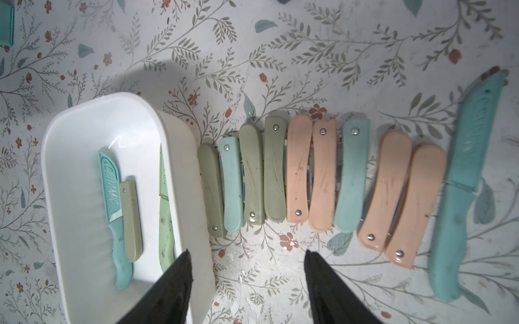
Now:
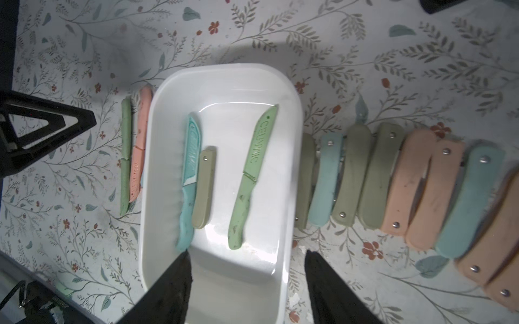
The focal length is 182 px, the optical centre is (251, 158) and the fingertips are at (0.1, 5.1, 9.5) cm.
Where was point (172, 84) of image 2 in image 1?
[57, 128]
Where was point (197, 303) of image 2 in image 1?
out of view
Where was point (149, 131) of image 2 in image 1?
[46, 180]
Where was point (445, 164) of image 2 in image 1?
[323, 143]
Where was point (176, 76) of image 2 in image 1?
[56, 121]
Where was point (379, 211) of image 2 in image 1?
[281, 203]
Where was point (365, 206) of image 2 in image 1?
[268, 201]
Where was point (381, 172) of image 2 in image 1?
[274, 165]
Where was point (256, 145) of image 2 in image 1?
[164, 165]
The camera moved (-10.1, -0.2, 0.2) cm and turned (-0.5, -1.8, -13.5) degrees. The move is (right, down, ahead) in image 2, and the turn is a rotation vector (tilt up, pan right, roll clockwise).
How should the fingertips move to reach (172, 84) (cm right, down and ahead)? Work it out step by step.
In image 1: (57, 128)
Lens distortion: small
Corrected for the turn = (57, 128) rotated by (0.5, 1.8, 13.5) degrees = (80, 85)
Disparity in x = 80 - 172 = -92 px
Pixels from centre = 80 - 251 = -171 px
Depth = (focal length * move right - pixels from centre * move ahead) / disparity = (182 * (-10.1) - (-171) * 0.2) / (-92) = (-1838.2 - (-34.2)) / (-92) = -1804 / (-92) = 19.6 cm
Right of the camera ≈ -8.5 cm
Down from the camera ≈ -7.5 cm
Offset = (right, down, depth) - fingertips = (-8.5, -7.5, 19.6) - (0.1, 5.1, 9.5) = (-8.6, -12.6, 10.1) cm
Is that point where the fingertips would close? no
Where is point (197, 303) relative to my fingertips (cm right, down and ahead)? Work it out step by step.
In image 1: out of view, so can't triangulate
Estimated depth ≈ 21.1 cm
Right of the camera ≈ -6.2 cm
Down from the camera ≈ 15.7 cm
Offset = (right, down, depth) - fingertips = (-6.2, 15.7, 21.1) - (0.1, 5.1, 9.5) = (-6.3, 10.6, 11.6) cm
Is that point where the fingertips would close? no
